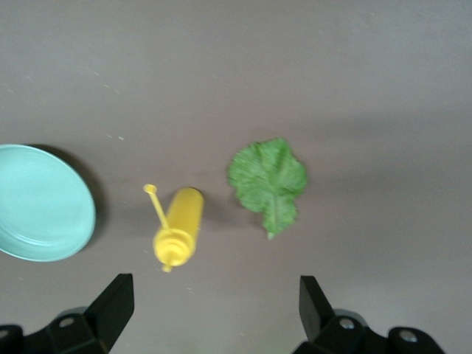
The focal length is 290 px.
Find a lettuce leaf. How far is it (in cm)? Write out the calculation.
Location: (268, 177)
Edge pixels: (245, 147), (296, 217)
Size in the image = √((296 - 245)² + (217 - 147)²) = 87 px
Actual size ≈ 14.4 cm
Depth = focal length · actual size / size in the image = 290 · 14.4 / 87 = 48.0 cm
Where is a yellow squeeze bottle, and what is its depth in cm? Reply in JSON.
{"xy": [174, 243], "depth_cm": 32.6}
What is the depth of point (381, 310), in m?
0.558
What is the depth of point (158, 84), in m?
0.411
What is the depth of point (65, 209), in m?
0.464
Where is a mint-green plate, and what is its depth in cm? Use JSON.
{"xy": [46, 202], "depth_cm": 46.0}
